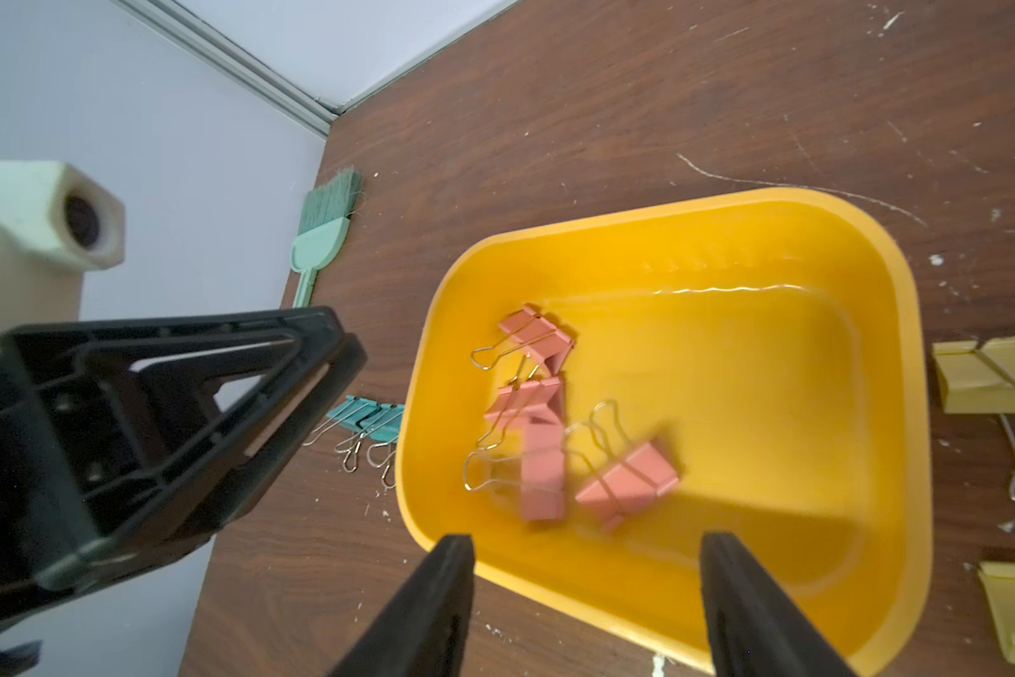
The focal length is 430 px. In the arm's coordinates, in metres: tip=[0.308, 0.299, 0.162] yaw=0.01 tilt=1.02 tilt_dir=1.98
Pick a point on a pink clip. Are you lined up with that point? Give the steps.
Pink clip: at (640, 476)
Where the gripper would land, going straight down: (727, 546)
Error right in the image ~ -0.036 m
Error up in the image ~ 0.030 m
Image right, in the arm's axes = (cos(yaw), sin(yaw)) = (cos(0.01), sin(0.01)) = (1.000, 0.010)
Image up, in the arm's axes = (-sin(yaw), cos(yaw)) = (-0.010, 1.000)
Move = error right * image right + error up * image up = -0.036 * (1.000, 0.010) + 0.030 * (-0.010, 1.000) = (-0.036, 0.030) m
Goal = tip + move = (0.308, 0.299) + (-0.036, 0.030) = (0.272, 0.329) m
Length of the move = sqrt((-0.036)**2 + 0.030**2) = 0.047 m
Lined up (within 0.02 m)? 0.047 >= 0.02, so no
